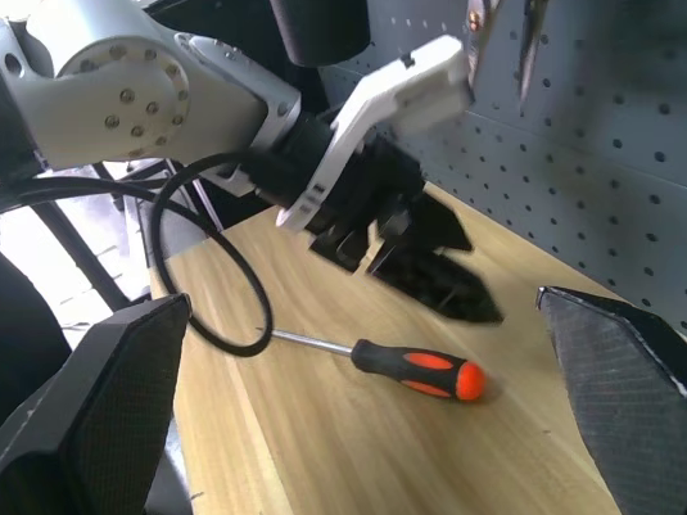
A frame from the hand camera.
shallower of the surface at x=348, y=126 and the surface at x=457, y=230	surface at x=348, y=126
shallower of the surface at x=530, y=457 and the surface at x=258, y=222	surface at x=530, y=457
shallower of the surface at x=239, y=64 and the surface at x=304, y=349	surface at x=239, y=64
